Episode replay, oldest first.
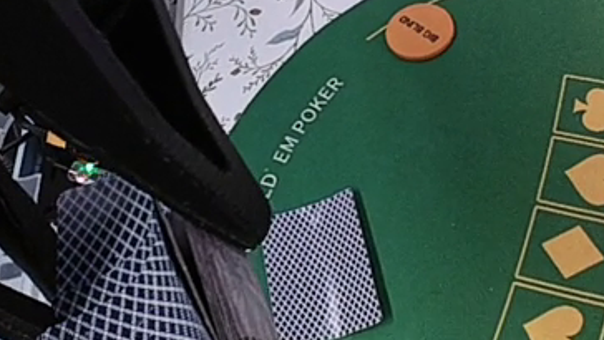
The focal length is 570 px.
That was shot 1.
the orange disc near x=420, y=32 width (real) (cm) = 5.1
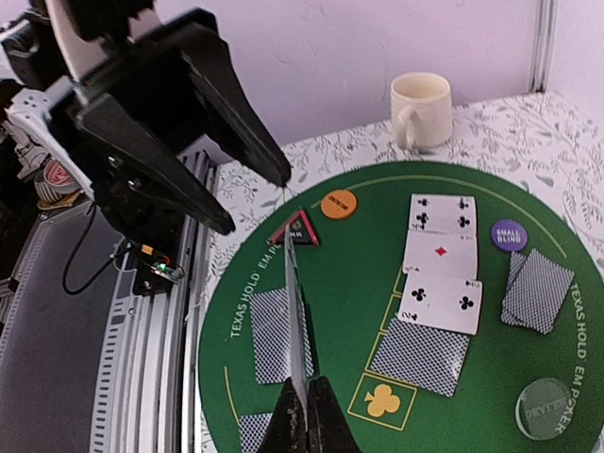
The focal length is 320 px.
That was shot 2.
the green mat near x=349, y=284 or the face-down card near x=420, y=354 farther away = green mat
